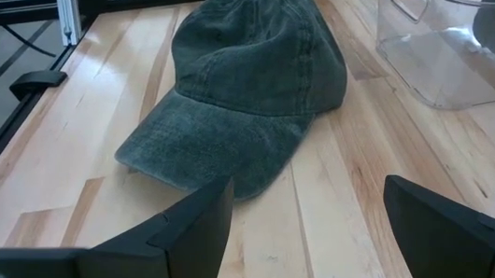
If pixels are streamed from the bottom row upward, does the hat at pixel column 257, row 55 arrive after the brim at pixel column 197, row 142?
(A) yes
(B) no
A
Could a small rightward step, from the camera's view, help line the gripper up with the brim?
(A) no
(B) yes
A
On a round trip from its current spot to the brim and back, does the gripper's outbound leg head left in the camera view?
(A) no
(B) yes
B
